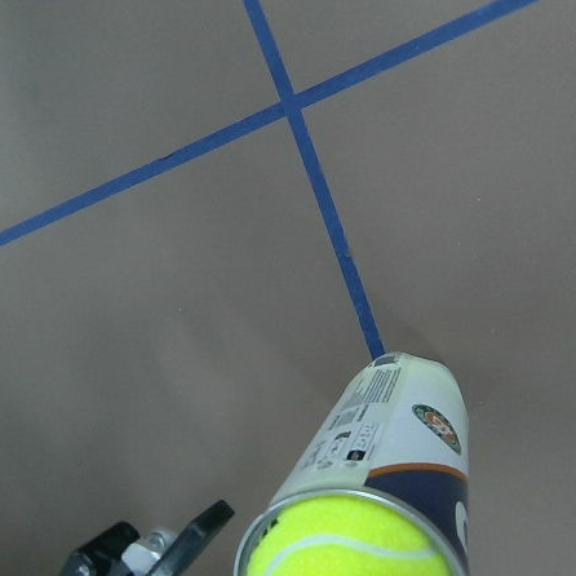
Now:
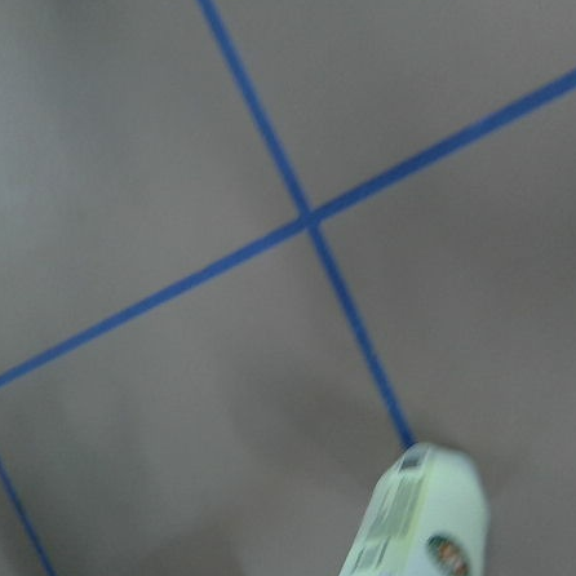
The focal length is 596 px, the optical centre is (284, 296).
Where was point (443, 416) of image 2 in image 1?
[414, 327]
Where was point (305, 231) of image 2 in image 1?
[285, 118]
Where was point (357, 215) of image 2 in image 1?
[344, 101]
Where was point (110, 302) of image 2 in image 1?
[59, 189]
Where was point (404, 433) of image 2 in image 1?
[377, 343]
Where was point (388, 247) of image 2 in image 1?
[374, 138]
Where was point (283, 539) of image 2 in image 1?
[226, 463]
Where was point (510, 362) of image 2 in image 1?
[491, 269]
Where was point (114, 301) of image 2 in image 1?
[64, 188]
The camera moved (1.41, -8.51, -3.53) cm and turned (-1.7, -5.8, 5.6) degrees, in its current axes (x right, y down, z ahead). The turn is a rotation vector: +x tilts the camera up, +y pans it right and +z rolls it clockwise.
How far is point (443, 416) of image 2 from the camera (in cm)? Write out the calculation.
Same point in image 1: (414, 327)
Lens distortion: small
Corrected for the turn = (414, 327) rotated by (1.7, 5.8, -5.6) degrees = (480, 294)
Shift in y = 294 - 416 = -122 px
Pixels from centre = 294 - 296 = -2 px
Depth = (focal length · move down - pixels from centre · move ahead) / shift = (596 · (-8.51) - (-2) · (-3.53)) / (-122) = (-5071.96 - 7.06) / (-122) = -5079.02 / (-122) = 41.6 cm
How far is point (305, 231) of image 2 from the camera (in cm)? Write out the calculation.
Same point in image 1: (285, 118)
Lens distortion: small
Corrected for the turn = (285, 118) rotated by (1.7, 5.8, -5.6) degrees = (327, 96)
Shift in y = 96 - 231 = -135 px
Pixels from centre = 96 - 296 = -200 px
Depth = (focal length · move down - pixels from centre · move ahead) / shift = (596 · (-8.51) - (-200) · (-3.53)) / (-135) = (-5071.96 - 706) / (-135) = -5777.96 / (-135) = 42.8 cm
